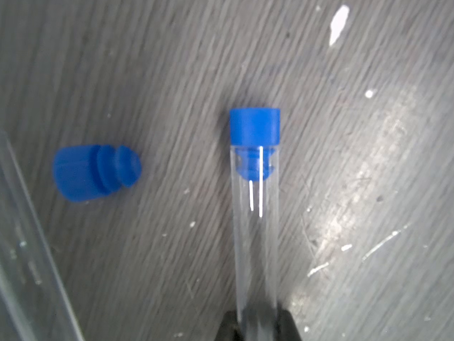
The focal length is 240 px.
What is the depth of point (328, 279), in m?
0.094
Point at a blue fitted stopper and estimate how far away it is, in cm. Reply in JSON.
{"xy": [254, 124], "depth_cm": 7.0}
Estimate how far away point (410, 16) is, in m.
0.075
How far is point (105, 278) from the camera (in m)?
0.091
